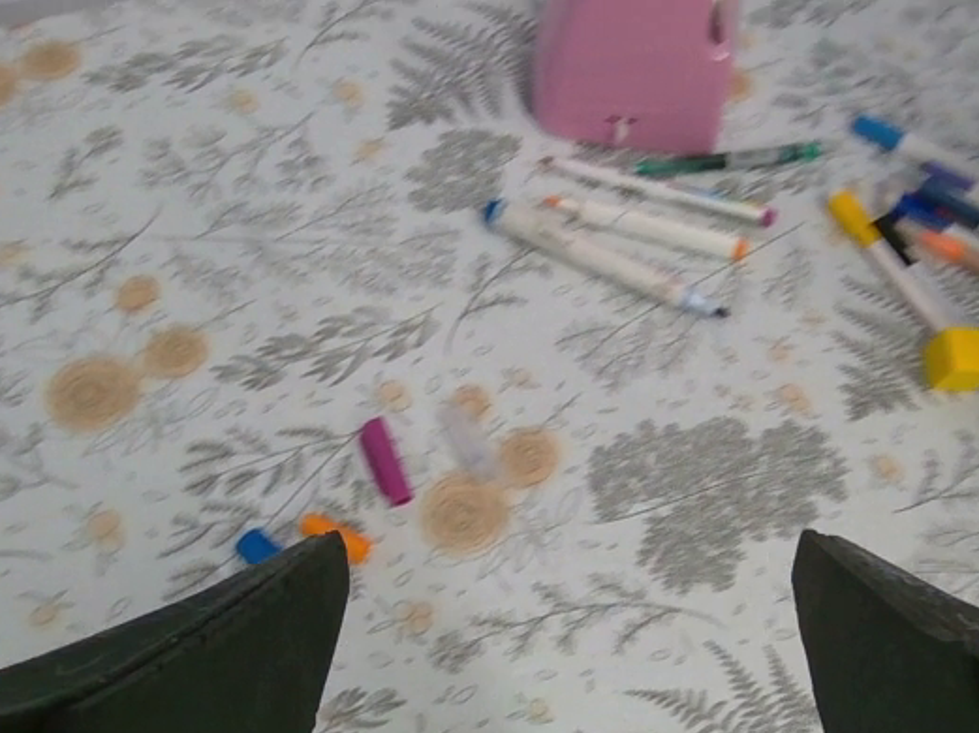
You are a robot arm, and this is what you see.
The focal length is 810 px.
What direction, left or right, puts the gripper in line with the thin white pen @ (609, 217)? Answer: right
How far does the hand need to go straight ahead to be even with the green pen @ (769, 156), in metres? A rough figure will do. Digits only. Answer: 0.36
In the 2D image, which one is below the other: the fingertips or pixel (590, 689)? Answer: pixel (590, 689)
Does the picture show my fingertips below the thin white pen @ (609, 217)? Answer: yes
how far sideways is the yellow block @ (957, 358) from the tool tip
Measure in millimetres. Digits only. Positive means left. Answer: -197
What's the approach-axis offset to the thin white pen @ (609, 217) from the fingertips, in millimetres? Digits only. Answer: 299
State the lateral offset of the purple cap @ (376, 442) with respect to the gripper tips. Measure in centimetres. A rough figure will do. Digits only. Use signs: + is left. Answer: 9
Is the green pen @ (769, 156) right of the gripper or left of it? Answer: right
